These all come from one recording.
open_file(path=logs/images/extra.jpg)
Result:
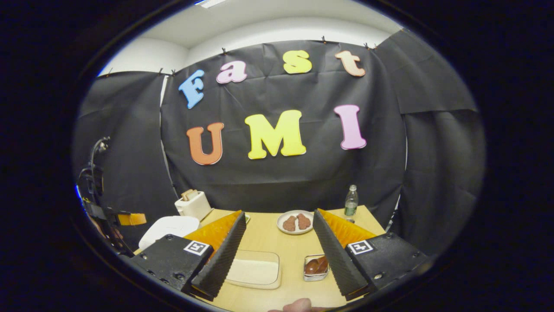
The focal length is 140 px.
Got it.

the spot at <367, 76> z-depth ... 26.5 inches
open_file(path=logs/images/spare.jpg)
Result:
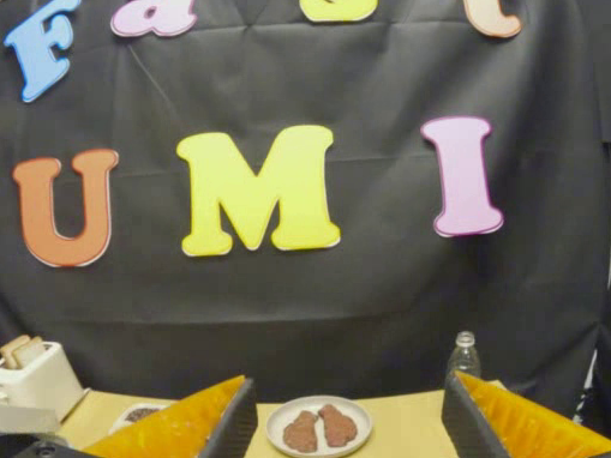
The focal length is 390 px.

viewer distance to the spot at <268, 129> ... 33.1 inches
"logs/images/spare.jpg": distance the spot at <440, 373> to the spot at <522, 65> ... 36.6 inches
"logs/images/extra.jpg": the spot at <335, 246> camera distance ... 2.8 inches
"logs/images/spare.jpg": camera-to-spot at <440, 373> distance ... 33.2 inches
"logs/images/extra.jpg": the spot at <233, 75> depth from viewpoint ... 30.7 inches
